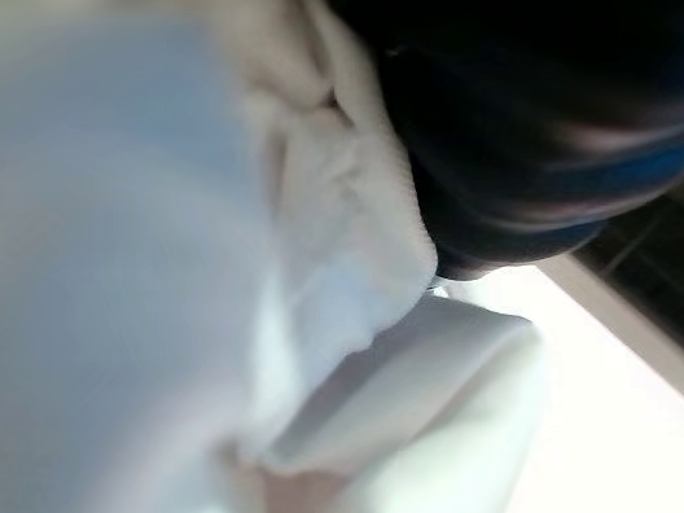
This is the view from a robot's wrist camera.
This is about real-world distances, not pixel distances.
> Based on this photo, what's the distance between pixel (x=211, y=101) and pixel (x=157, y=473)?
6.2 centimeters
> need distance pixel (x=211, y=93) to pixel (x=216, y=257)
2.8 centimeters
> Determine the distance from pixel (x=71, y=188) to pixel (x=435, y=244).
6.3 centimeters
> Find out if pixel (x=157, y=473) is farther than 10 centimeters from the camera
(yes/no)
no
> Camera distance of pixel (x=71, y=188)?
6.6 centimeters
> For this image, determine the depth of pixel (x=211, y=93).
7.1 centimeters
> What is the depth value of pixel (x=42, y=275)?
6.3 centimeters
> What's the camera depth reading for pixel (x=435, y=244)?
7.8 centimeters
